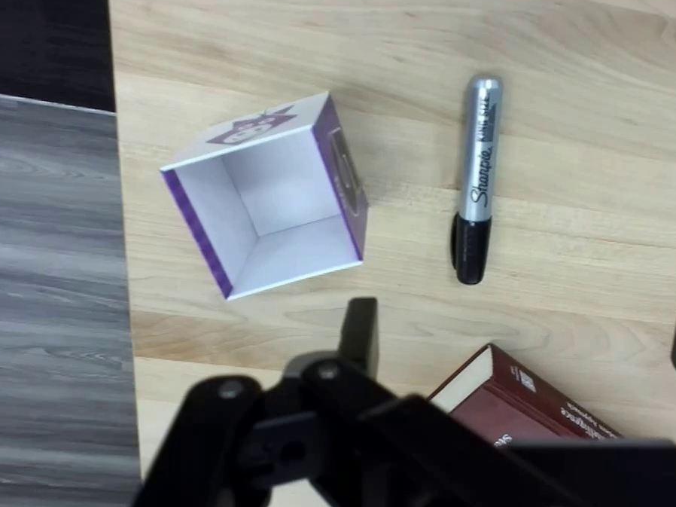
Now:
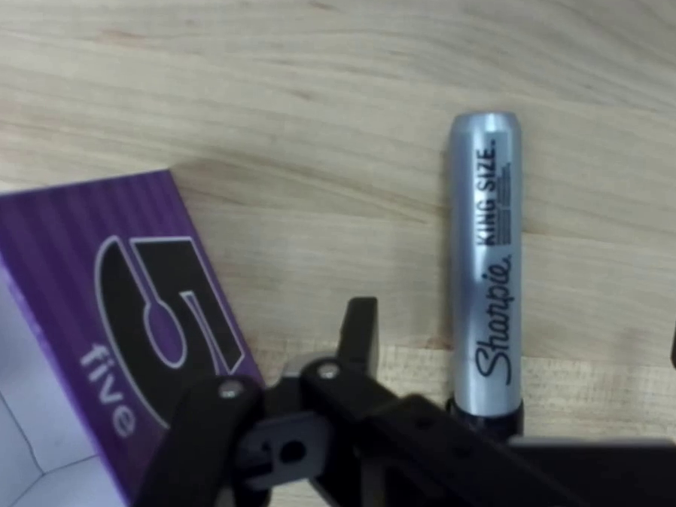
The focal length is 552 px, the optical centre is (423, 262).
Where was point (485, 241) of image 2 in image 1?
[480, 139]
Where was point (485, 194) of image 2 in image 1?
[483, 117]
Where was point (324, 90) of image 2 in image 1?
[408, 57]
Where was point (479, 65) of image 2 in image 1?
[486, 48]
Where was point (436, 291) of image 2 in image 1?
[454, 161]
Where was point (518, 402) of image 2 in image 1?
[489, 217]
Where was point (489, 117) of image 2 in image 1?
[488, 81]
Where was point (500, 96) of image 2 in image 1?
[495, 65]
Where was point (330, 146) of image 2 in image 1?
[409, 85]
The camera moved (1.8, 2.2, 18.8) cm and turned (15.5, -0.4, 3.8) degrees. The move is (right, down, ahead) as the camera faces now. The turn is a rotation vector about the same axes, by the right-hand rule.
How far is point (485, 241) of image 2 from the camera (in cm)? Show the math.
Match in image 1: (480, 139)
Lens distortion: small
Corrected for the turn = (480, 139) rotated by (-15.5, 0.4, -3.8) degrees = (479, 287)
Shift in y = 287 - 241 = 46 px
Pixels from centre = 287 - 262 = 25 px
Depth = (focal length * move down - pixels from centre * move ahead) / shift = (552 * 2.2 - 25 * 18.8) / 46 = (1214.4 - 470) / 46 = 744.4 / 46 = 16.2 cm
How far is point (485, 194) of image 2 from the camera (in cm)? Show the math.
Match in image 1: (483, 117)
Lens distortion: small
Corrected for the turn = (483, 117) rotated by (-15.5, 0.4, -3.8) degrees = (480, 266)
Shift in y = 266 - 194 = 72 px
Pixels from centre = 266 - 262 = 4 px
Depth = (focal length * move down - pixels from centre * move ahead) / shift = (552 * 2.2 - 4 * 18.8) / 72 = (1214.4 - 75.2) / 72 = 1139.2 / 72 = 15.8 cm
